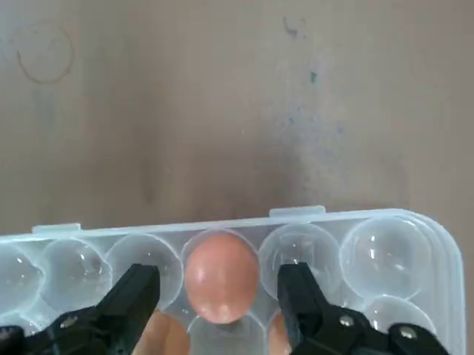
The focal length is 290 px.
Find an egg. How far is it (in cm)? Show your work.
Position in the image: (221, 273)
Opposite edges: (221, 232), (221, 323)
Apparent size = 323 - 232 = 91 px
Actual size ~ 4.7 cm
Depth = focal length * actual size / apparent size = 290 * 4.7 / 91 = 15.0 cm
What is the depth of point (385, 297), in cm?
16.8
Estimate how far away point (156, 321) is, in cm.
16.9
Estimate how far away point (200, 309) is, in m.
0.149
